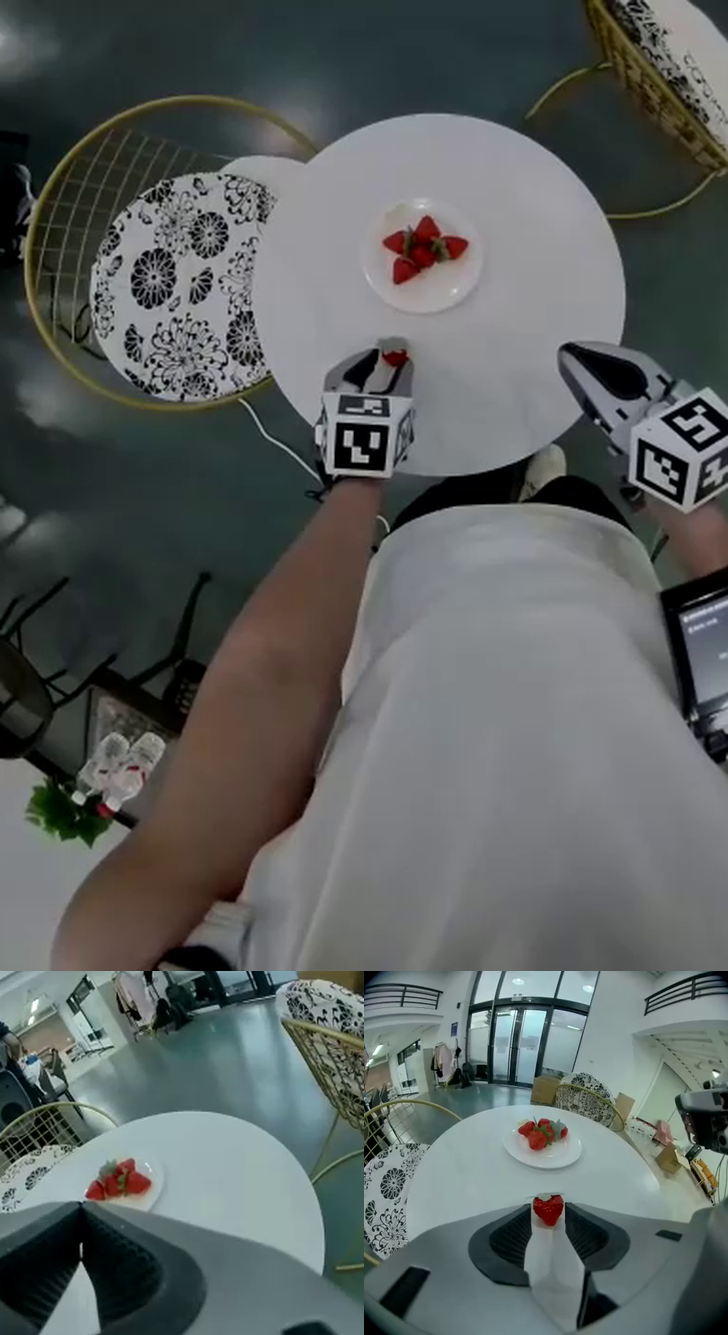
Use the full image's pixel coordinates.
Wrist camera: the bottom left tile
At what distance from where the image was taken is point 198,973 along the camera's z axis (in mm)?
3071

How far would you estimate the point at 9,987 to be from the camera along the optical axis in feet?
7.450

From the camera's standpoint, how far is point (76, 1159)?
0.448 metres

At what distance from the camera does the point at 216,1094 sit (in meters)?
1.933

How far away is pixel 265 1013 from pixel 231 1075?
1.353m

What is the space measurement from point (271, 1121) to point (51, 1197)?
143.0 centimetres

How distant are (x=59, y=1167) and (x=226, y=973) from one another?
3.814m

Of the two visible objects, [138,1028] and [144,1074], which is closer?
[144,1074]

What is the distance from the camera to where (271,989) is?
106.57 inches

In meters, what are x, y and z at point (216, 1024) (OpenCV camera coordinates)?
(0.638, -1.823, 2.986)

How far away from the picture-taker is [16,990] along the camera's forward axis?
2.473m

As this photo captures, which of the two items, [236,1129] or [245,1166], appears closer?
[245,1166]

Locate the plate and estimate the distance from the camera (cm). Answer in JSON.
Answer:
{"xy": [152, 1189], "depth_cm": 31.4}

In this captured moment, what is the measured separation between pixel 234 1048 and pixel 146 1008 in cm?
230.8

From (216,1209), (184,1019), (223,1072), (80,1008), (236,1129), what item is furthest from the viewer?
(80,1008)

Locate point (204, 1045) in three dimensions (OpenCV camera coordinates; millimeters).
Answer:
(360, -1342, 2686)

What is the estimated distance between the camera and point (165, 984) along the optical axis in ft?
11.119

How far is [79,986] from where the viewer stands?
12.674 ft
